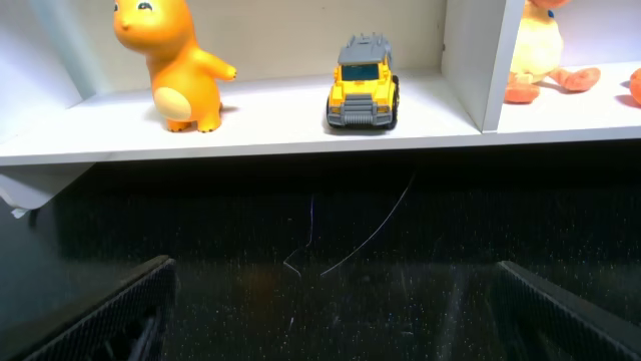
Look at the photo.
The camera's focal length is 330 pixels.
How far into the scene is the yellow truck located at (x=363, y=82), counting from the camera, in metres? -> It's roughly 0.293 metres from the lens.
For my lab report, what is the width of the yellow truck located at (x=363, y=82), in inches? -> Around 2.5 inches, I'd say.
